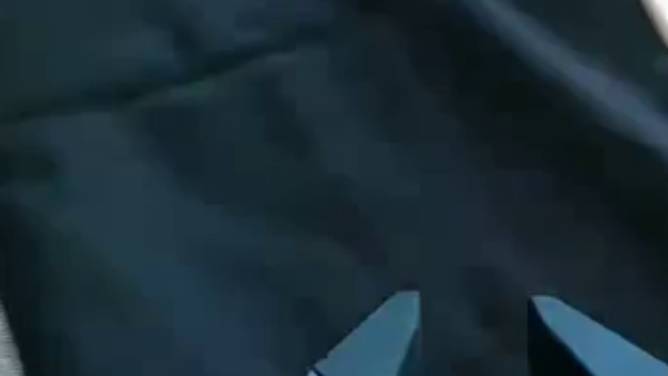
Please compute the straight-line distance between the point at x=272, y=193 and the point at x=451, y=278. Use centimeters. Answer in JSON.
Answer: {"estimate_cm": 5.9}
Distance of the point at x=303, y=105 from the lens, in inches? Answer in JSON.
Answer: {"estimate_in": 8.0}
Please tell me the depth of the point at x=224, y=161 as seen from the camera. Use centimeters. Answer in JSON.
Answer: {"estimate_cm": 19.5}
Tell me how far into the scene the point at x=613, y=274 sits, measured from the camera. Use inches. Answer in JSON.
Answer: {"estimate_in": 6.9}
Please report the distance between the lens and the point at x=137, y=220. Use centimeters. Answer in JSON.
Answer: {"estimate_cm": 18.4}
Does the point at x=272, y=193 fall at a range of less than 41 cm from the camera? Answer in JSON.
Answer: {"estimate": true}
